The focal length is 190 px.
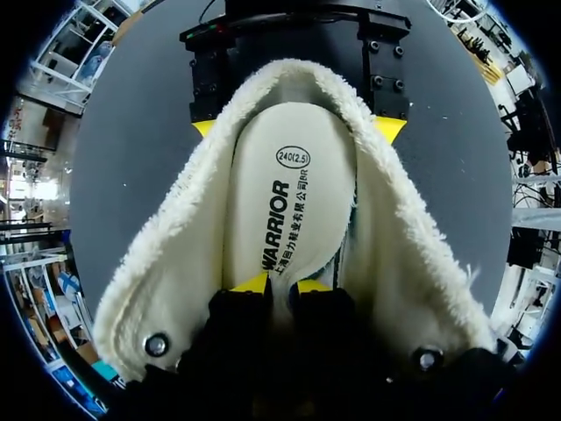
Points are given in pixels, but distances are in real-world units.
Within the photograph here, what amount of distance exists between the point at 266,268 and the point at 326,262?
32mm

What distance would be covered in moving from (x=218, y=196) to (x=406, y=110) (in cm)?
10.3

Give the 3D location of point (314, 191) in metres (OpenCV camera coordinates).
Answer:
(0.016, -0.007, 0.091)

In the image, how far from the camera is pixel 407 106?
6.9 cm

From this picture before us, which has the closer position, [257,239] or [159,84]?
[257,239]

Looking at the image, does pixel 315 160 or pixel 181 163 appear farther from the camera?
pixel 181 163

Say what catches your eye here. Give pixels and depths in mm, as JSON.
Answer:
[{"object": "insole", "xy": [280, 193], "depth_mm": 92}]

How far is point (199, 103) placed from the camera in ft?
0.286

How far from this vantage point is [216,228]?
84 mm

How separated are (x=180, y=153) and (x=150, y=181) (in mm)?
39

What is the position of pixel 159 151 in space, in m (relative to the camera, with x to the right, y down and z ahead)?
(-0.104, -0.046, 0.126)

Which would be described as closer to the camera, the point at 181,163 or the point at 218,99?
the point at 218,99

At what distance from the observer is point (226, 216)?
9.5 centimetres

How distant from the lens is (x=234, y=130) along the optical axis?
0.075m

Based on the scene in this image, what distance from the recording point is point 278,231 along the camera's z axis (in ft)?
0.309

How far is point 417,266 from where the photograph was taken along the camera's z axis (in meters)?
0.042

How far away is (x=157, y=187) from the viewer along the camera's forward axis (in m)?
0.126
